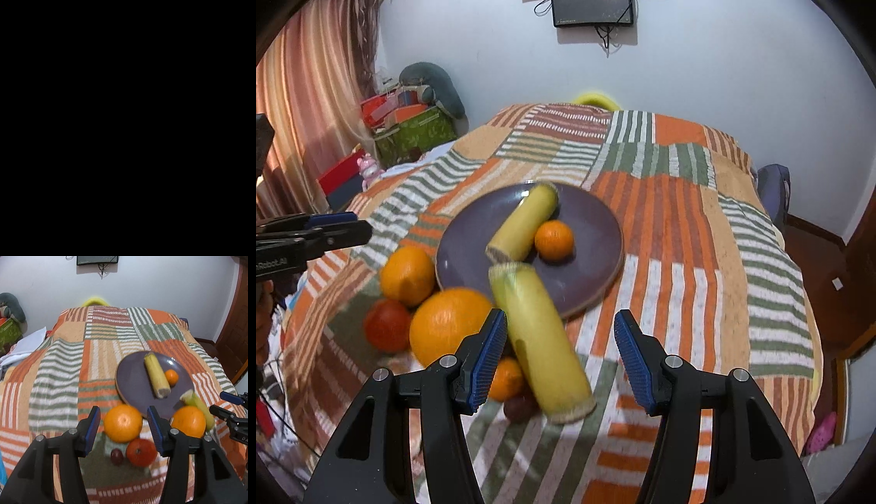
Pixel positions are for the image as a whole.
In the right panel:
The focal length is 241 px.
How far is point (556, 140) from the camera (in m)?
0.459
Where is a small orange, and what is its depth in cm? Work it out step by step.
Location: (555, 239)
Endpoints: (554, 220), (554, 262)
Apparent size = 262 - 220 = 42 px
Physical size ≈ 4.0 cm
Distance from the camera = focal length · physical size / apparent size = 241 · 4.0 / 42 = 23.0 cm
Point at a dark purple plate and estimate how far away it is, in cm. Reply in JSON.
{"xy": [589, 233], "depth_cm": 24.9}
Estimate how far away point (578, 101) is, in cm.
109.9
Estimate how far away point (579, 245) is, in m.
0.244
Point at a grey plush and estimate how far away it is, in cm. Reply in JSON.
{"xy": [426, 85], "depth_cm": 107.3}
